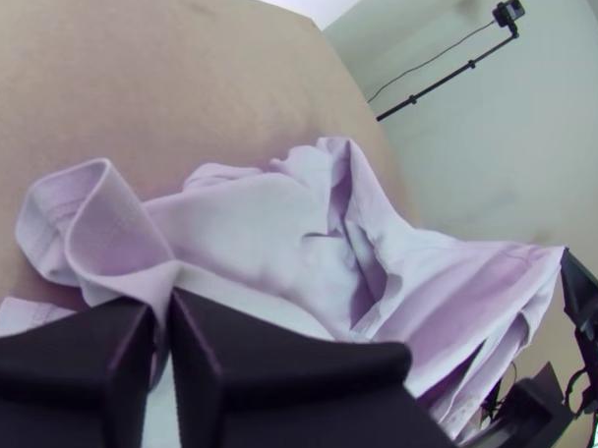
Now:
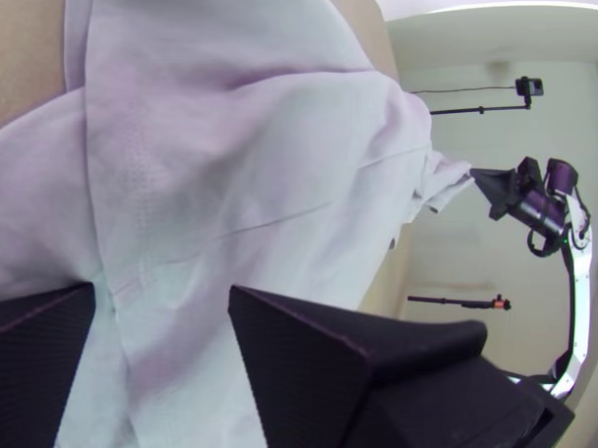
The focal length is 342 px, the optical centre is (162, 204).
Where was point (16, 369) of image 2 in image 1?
on the gripper
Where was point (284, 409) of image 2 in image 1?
on the gripper
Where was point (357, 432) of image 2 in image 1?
on the gripper
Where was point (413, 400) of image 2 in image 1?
on the gripper
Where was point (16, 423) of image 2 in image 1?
on the gripper
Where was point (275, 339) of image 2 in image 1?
on the gripper
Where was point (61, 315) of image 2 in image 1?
on the gripper
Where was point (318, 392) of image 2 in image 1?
on the gripper
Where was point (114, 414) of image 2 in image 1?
out of view
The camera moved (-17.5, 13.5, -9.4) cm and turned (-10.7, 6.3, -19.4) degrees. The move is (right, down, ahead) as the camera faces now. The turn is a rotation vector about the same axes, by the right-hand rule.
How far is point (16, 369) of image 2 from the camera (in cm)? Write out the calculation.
Same point in image 1: it moves with the camera, so can't triangulate
Depth ≈ 5.7 cm
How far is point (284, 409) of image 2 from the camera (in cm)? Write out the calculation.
Same point in image 1: it moves with the camera, so can't triangulate
Depth ≈ 6.7 cm
